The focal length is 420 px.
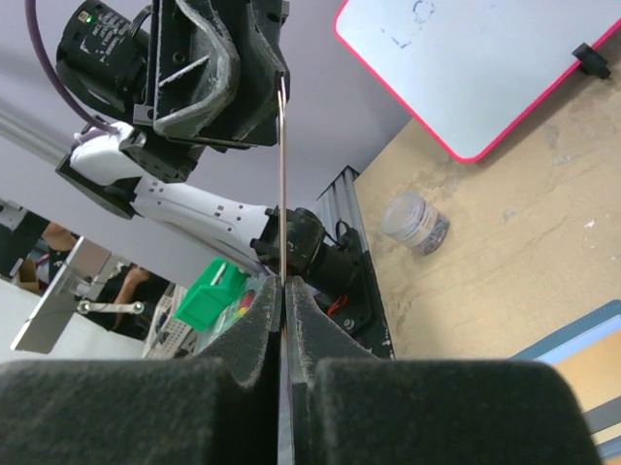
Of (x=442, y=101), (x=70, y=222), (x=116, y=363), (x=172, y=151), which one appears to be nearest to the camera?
(x=116, y=363)

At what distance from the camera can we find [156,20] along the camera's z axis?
0.764 ft

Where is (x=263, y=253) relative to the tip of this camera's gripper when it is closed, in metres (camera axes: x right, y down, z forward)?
(-0.050, 0.008, 0.372)

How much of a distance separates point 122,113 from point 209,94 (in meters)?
0.16

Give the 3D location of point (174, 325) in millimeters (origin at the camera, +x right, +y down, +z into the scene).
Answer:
(-422, 285, 1271)

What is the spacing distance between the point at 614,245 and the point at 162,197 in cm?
49.0

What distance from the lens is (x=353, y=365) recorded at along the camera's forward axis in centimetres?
3.4

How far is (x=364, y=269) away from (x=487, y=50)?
304 millimetres

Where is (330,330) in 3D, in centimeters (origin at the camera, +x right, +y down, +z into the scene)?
(0.4, 2.2, 9.2)

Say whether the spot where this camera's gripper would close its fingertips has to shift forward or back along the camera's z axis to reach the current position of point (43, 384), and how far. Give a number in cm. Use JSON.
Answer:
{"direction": "back", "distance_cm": 11.8}

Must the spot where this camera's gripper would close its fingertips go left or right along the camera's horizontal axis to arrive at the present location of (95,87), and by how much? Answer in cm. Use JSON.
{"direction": "left", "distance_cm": 14.6}

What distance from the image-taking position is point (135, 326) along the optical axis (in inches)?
71.79

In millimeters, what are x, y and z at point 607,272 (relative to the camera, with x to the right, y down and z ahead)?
(221, 30, 323)

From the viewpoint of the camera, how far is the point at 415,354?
44.0 centimetres

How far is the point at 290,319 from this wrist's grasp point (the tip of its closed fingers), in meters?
0.05

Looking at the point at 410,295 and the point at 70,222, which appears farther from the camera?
the point at 70,222

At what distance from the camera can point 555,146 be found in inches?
16.90

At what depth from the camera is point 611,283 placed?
316 mm

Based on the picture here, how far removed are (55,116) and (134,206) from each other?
1.181 feet

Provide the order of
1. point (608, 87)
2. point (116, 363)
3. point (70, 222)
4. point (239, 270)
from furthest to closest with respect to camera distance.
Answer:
point (70, 222) → point (239, 270) → point (608, 87) → point (116, 363)

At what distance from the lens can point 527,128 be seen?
0.48 meters

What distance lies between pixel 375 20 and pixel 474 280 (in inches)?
14.35

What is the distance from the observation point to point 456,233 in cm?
48.3

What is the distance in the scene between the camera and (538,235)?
0.39m

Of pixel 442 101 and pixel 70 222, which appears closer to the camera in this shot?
pixel 442 101

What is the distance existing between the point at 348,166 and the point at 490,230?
1.392 feet

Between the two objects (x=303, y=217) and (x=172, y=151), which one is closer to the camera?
(x=172, y=151)
